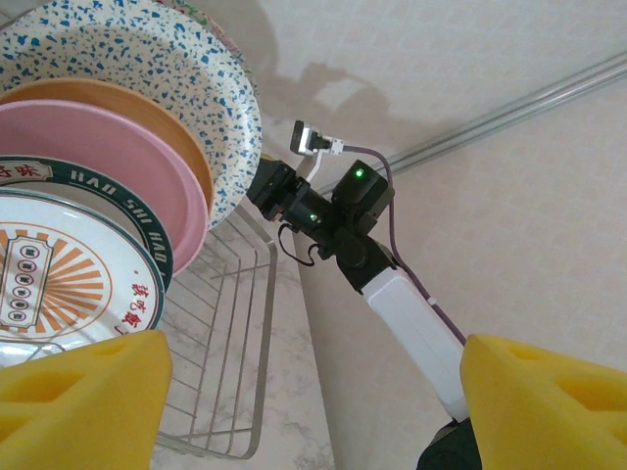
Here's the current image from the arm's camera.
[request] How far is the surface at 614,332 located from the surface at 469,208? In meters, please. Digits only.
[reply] 0.327
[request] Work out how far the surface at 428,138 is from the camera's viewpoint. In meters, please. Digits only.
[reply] 0.851
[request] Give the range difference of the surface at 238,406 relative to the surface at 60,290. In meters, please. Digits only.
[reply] 0.272
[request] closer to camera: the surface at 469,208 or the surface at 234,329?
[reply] surface at 234,329
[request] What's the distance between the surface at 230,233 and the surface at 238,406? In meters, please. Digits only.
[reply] 0.294
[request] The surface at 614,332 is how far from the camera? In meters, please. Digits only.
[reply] 0.633
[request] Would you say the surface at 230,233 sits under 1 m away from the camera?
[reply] Yes.
